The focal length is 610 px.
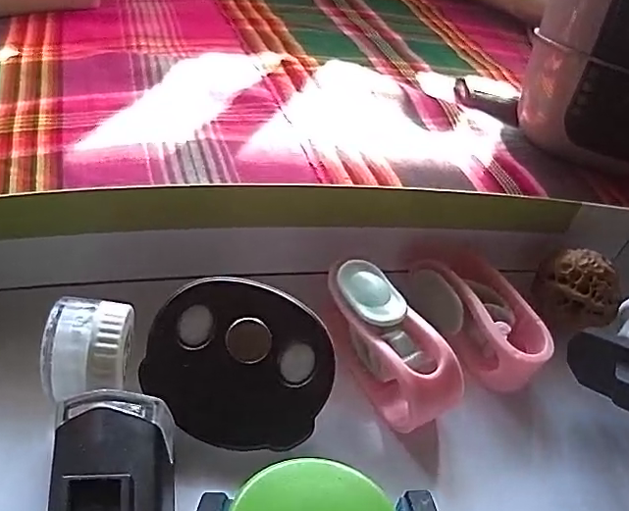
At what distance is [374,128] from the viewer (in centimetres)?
27.1

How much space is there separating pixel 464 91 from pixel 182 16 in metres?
0.17

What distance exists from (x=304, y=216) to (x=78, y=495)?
0.10 metres

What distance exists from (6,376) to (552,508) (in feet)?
0.51

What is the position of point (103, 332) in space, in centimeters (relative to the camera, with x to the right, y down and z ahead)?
(-4.7, 1.6, 12.9)

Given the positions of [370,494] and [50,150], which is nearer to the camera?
[370,494]

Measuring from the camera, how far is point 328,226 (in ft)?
0.59

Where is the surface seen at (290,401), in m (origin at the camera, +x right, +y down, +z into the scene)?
(-0.006, 0.035, 0.143)

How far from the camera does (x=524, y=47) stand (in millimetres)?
422

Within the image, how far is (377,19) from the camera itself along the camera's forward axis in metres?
0.39

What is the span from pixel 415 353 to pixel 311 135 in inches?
5.08

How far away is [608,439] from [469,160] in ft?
0.48

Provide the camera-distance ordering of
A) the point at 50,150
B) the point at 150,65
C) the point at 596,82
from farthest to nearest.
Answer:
1. the point at 150,65
2. the point at 596,82
3. the point at 50,150

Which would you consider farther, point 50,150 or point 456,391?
point 50,150

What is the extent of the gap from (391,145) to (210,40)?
0.12 m

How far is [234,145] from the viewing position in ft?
0.79

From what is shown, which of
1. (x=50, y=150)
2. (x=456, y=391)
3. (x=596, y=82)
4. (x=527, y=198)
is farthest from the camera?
(x=596, y=82)

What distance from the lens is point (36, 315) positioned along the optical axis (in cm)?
16.0

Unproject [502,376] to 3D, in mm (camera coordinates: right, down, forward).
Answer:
(56, 34, 169)

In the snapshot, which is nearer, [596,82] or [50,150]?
[50,150]

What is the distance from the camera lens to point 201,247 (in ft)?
0.57

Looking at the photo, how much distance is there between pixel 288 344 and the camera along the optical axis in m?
0.15

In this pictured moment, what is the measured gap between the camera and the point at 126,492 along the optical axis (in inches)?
4.24
